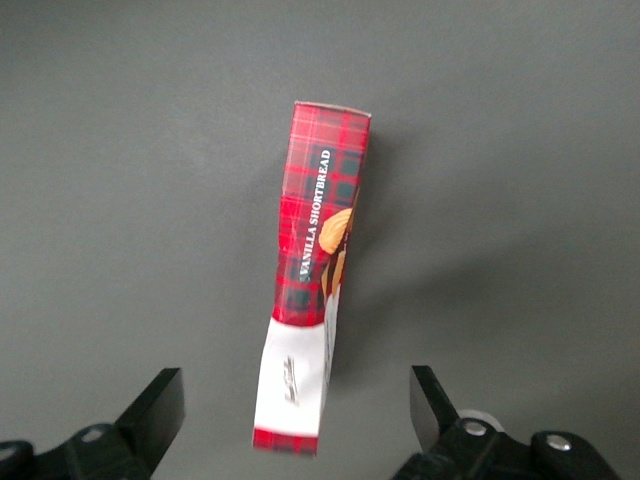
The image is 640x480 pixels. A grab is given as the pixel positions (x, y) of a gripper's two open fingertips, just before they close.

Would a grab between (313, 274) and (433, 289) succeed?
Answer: No

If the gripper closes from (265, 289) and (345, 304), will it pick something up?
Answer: Yes

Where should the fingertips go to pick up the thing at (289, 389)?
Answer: [[263, 280], [348, 293]]

